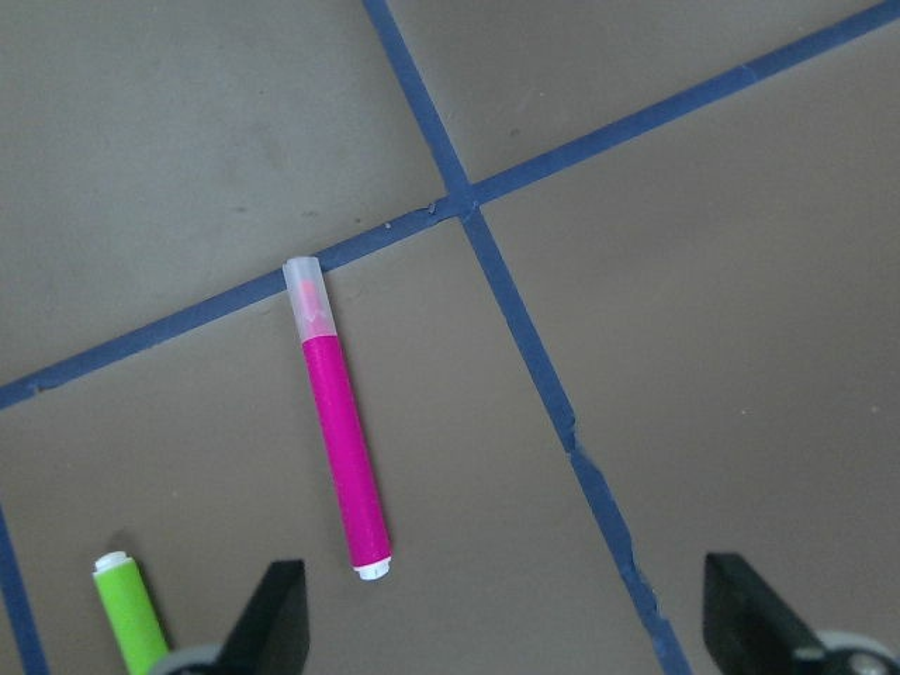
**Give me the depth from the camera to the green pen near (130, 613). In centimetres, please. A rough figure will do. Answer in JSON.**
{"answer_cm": 26}

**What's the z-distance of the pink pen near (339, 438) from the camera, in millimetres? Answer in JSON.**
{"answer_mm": 264}

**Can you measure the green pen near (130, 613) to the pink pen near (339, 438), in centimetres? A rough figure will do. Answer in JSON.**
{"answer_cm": 11}

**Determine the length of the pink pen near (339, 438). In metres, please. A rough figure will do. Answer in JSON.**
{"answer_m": 0.13}

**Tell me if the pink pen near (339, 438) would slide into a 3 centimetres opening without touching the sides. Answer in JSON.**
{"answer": true}

